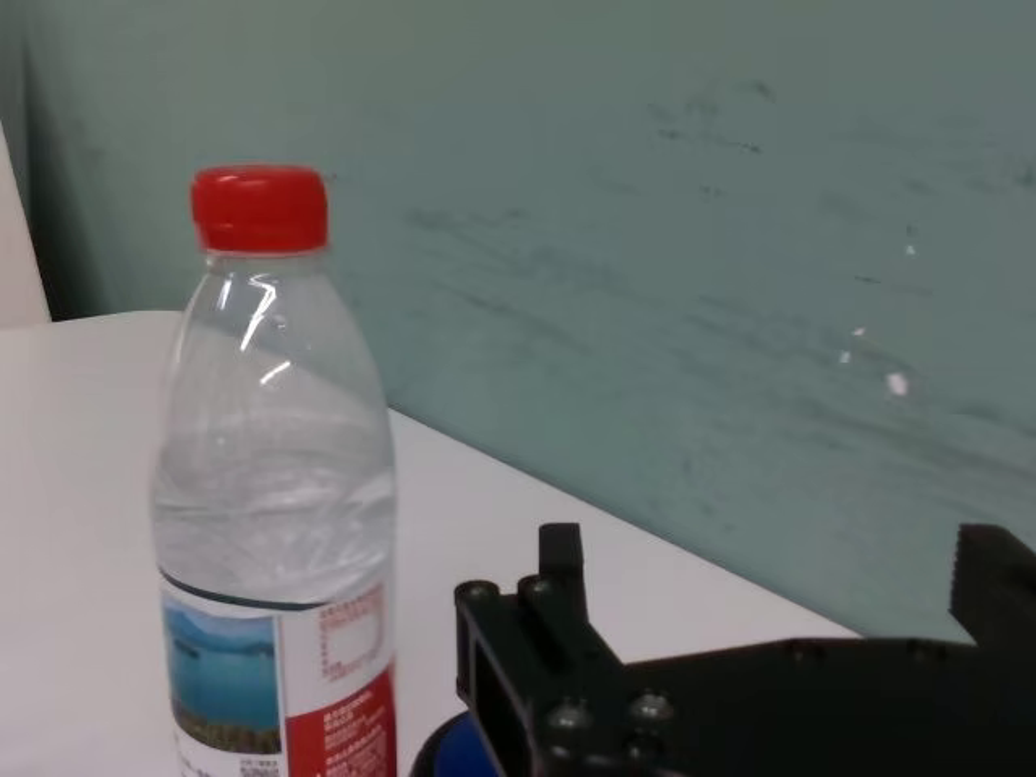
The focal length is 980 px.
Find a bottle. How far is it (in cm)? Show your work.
Position in the image: (274, 517)
Edge pixels: (154, 471), (394, 471)
Size in the image = 394 - 154 = 240 px
Physical size ~ 6.0 cm
Distance from the camera = focal length * physical size / size in the image = 980 * 6.0 / 240 = 24.5 cm
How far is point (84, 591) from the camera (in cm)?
47.8
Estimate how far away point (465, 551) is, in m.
0.53
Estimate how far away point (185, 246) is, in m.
0.94
